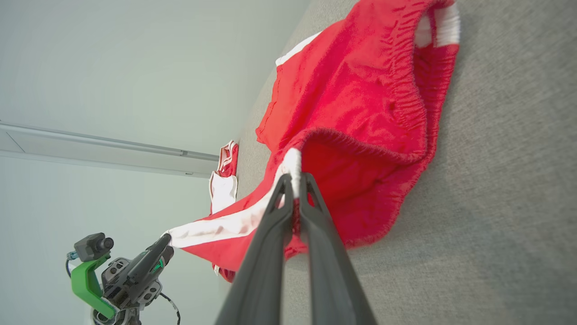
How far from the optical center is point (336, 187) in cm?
15.2

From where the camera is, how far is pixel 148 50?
680 millimetres

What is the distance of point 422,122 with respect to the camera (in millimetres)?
134

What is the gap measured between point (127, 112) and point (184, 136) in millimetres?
258

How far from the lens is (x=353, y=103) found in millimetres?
182

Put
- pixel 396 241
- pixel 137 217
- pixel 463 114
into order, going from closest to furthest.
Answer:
pixel 463 114 < pixel 396 241 < pixel 137 217

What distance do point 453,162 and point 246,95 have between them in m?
0.858

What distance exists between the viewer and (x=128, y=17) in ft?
1.930

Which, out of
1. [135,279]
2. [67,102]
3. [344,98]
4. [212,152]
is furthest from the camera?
[212,152]

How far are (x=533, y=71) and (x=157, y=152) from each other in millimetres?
1232

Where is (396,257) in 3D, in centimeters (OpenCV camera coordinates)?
(7.2, 6.5, 14.7)

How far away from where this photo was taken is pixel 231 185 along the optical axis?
527 millimetres

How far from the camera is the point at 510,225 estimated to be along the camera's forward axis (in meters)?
0.095

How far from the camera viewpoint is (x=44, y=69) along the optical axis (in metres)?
0.670

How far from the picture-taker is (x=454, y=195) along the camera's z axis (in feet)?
0.381

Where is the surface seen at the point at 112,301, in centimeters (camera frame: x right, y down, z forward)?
(-23.5, 18.7, 28.6)

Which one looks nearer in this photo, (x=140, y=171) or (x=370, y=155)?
(x=370, y=155)

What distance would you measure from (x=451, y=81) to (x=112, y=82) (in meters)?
0.982

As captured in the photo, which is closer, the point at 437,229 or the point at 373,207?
the point at 437,229

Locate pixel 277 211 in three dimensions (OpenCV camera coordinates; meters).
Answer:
(-0.004, 0.019, 0.083)

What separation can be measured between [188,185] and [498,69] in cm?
122.2

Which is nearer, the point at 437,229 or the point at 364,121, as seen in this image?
the point at 437,229

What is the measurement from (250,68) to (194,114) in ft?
1.125
